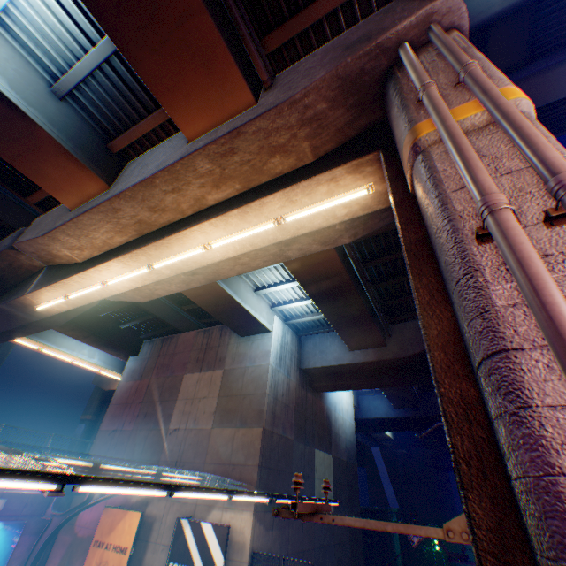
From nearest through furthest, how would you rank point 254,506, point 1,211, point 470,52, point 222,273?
point 470,52 < point 222,273 < point 254,506 < point 1,211

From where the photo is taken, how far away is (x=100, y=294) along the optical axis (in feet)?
37.0

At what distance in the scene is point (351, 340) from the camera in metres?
16.0

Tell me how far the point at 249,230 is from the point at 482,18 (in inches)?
838

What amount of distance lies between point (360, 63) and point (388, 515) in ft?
156

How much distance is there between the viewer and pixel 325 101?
588cm

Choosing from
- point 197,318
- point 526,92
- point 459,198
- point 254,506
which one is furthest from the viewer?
point 526,92

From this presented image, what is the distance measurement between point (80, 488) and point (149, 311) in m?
14.2

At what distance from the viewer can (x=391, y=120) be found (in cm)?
520

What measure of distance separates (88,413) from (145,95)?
28826 mm

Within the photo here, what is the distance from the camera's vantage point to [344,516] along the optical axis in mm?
3246

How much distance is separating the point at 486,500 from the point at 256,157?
6.94 metres

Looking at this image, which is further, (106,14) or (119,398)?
(119,398)

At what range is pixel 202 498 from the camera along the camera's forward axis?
12453 millimetres

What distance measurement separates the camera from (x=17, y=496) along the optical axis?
45.6 ft

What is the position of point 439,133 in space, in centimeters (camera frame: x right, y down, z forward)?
(198, -189, 359)

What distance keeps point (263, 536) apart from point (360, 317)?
32.8ft

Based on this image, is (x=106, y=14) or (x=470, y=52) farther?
(x=106, y=14)

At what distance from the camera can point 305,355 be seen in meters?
18.2

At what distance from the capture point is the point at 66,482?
4.77 m

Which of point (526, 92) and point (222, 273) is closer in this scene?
point (222, 273)

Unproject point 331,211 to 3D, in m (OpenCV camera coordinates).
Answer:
(1.21, -1.79, 7.12)

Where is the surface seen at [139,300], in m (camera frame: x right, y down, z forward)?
(-6.45, 0.77, 12.71)
